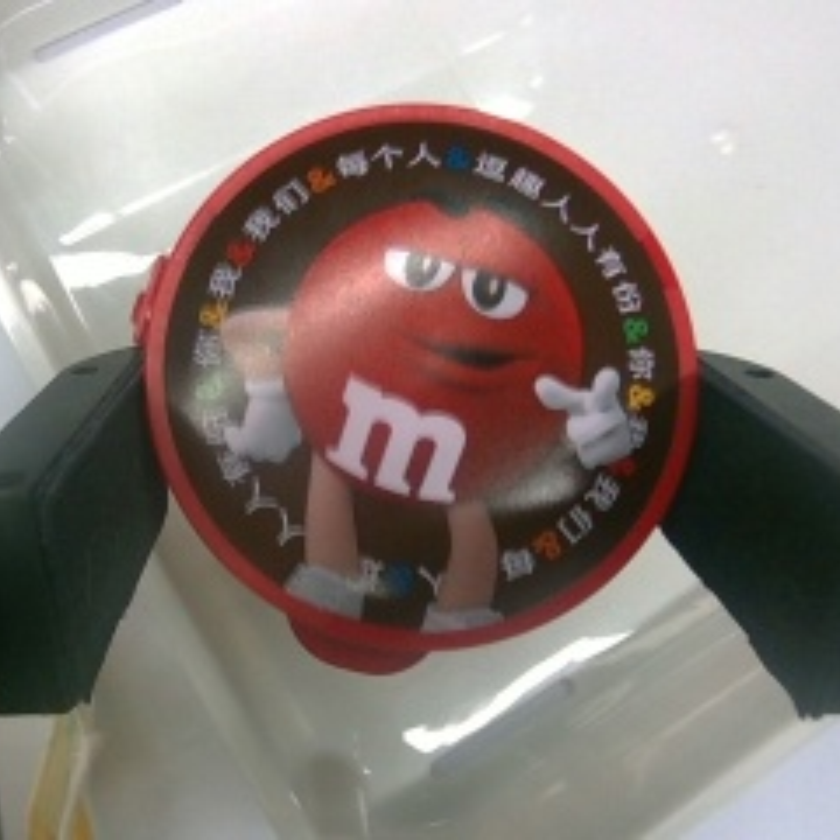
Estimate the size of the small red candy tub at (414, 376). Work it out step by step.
Actual span ≈ 6.6 cm
Edge pixels: (226, 182), (617, 573)
Apparent span = √((617 − 226)² + (573 − 182)²) = 553 px
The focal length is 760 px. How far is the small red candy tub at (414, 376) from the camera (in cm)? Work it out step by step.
Depth = focal length × actual span / apparent span = 760 × 6.6 / 553 = 9.1 cm
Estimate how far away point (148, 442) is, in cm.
9.7
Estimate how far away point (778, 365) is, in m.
0.178
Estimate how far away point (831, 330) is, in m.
0.181
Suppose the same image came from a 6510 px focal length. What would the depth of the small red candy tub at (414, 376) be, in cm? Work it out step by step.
Depth = focal length × actual span / apparent span = 6510 × 6.6 / 553 = 77.7 cm
